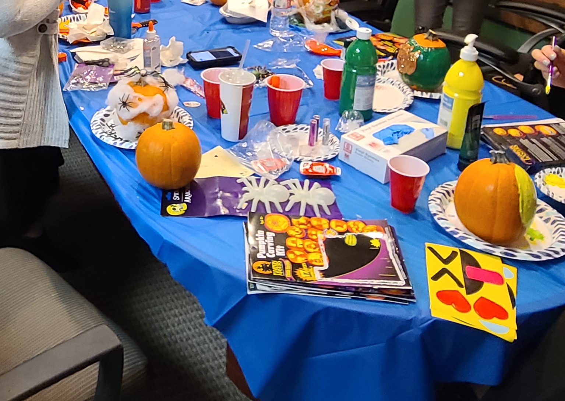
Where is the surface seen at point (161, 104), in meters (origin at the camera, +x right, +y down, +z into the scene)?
(-0.25, -0.20, 1.38)

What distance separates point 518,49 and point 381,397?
7.23ft

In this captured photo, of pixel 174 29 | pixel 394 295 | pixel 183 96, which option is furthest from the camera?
pixel 174 29

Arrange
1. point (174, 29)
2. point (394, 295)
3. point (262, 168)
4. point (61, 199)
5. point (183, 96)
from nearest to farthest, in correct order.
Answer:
point (394, 295), point (262, 168), point (183, 96), point (174, 29), point (61, 199)

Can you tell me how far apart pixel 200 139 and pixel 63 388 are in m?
0.55

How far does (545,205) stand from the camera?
49.2 inches

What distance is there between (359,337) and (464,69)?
2.07 feet

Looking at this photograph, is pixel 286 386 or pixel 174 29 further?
pixel 174 29

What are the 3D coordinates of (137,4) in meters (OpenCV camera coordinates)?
(-0.48, -0.65, 2.16)

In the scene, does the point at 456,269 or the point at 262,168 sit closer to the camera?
the point at 456,269

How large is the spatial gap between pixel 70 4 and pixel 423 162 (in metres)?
1.46

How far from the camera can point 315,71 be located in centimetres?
180

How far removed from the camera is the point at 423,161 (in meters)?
1.32

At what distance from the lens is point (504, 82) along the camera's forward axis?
7.30 feet

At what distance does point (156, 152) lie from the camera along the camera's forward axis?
1213mm

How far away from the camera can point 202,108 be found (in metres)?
1.57

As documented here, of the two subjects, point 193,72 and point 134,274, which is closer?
point 193,72

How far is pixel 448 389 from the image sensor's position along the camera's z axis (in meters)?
1.57

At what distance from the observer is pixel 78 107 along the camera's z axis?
158cm

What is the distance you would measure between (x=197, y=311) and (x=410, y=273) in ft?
3.54

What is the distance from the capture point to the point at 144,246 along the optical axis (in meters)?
2.31

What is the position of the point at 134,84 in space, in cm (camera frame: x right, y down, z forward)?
(-32, -25, 142)

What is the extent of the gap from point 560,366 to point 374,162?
1.58 feet
